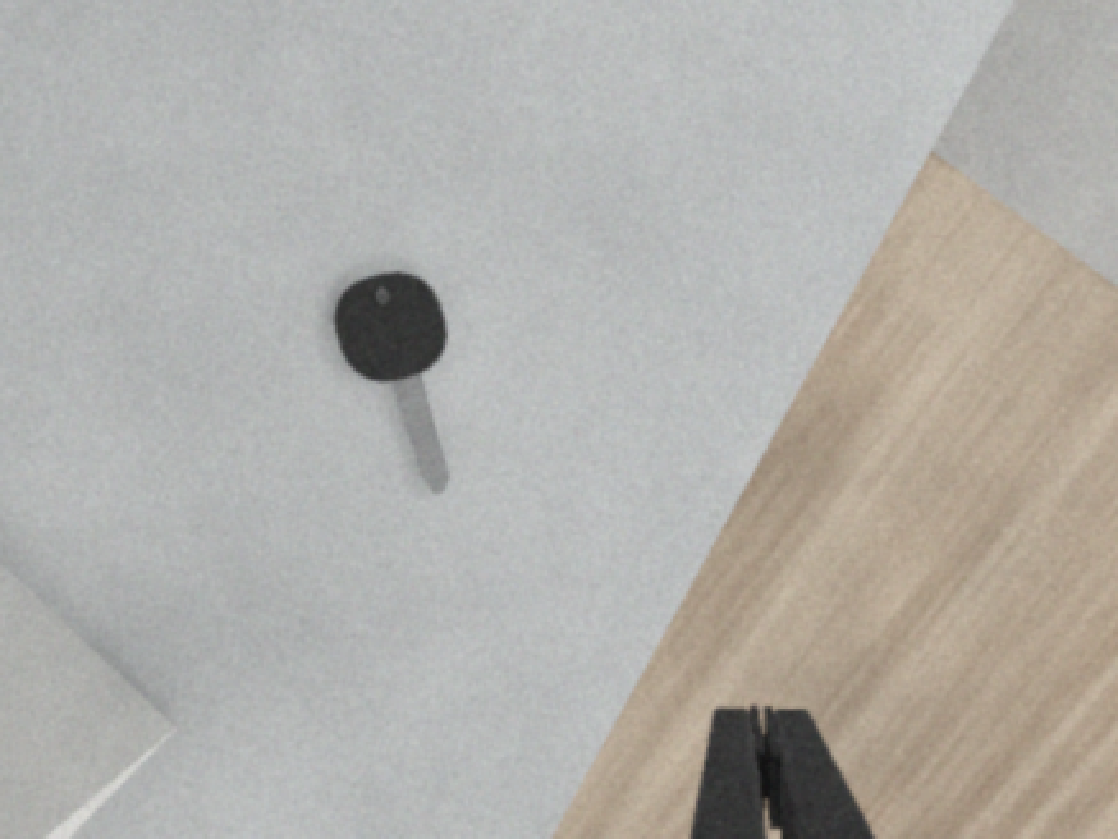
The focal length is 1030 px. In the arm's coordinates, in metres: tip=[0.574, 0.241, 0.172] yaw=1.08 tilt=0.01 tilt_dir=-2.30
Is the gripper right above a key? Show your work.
Key: pixel (397, 354)
Where the gripper would land: (740, 566)
Offset right in the image ≈ -0.080 m
Offset up in the image ≈ 0.050 m
Image right, in the arm's axes = (cos(yaw), sin(yaw)) = (cos(1.08), sin(1.08)) = (0.471, 0.882)
Image up, in the arm's axes = (-sin(yaw), cos(yaw)) = (-0.882, 0.471)
Move = offset right × image right + offset up × image up = -0.080 × (0.471, 0.882) + 0.050 × (-0.882, 0.471) = (-0.082, -0.047) m
New position = tip + move = (0.574, 0.241) + (-0.082, -0.047) = (0.492, 0.194) m
Distance to move = √((-0.082)² + (-0.047)²) = 0.095 m
Lined up (within 0.02 m)? 0.095 ≥ 0.02, so no
